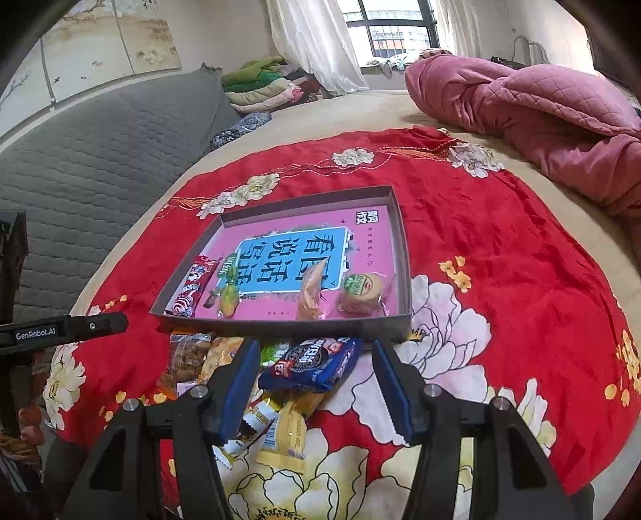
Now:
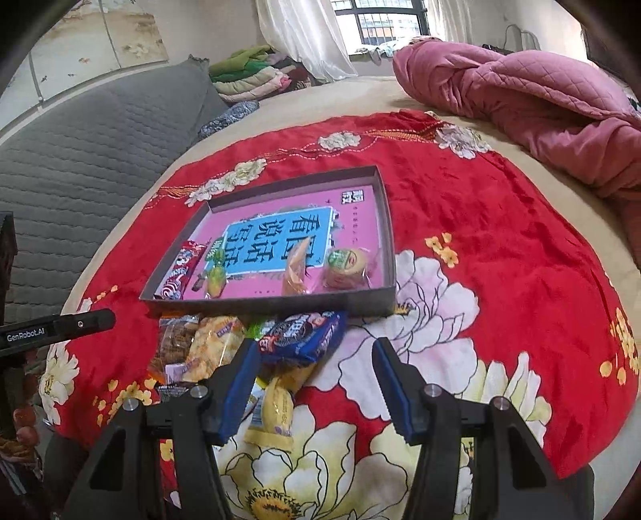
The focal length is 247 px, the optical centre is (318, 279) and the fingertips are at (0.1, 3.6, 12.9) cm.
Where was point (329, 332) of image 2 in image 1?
[344, 359]
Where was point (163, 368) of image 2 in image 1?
[174, 385]
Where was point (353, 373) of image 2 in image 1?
[366, 398]
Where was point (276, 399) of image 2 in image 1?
[291, 423]
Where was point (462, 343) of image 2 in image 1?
[474, 369]
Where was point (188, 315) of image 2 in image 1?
[201, 333]
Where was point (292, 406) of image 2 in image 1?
[305, 429]
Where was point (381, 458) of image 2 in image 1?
[391, 481]
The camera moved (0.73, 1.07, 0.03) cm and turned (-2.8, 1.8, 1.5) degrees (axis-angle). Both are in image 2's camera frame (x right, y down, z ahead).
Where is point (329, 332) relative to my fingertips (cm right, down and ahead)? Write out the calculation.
Match in image 1: (344, 359)
Lens distortion: too large to triangulate
Depth by eye: about 17.0 cm
Right of the camera = (x - centre x) * depth / focal length = (329 - 318) * 17.0 / 247 = 0.8 cm
Down from the camera = (y - centre y) * depth / focal length = (332 - 279) * 17.0 / 247 = 3.6 cm
Offset = (right, down, depth) - fingertips = (0.8, 3.6, 17.0) - (0.1, 3.6, 12.9) = (0.7, 0.0, 4.1) cm
Between the fingers? no
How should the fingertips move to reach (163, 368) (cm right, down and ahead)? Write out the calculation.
Match in image 1: (174, 385)
Lens distortion: too large to triangulate
Depth by eye: about 20.6 cm
Right of the camera: about -16.0 cm
Down from the camera: about 9.2 cm
Offset = (right, down, depth) - fingertips = (-16.0, 9.2, 20.6) - (0.1, 3.6, 12.9) = (-16.1, 5.6, 7.7) cm
Between the fingers? no
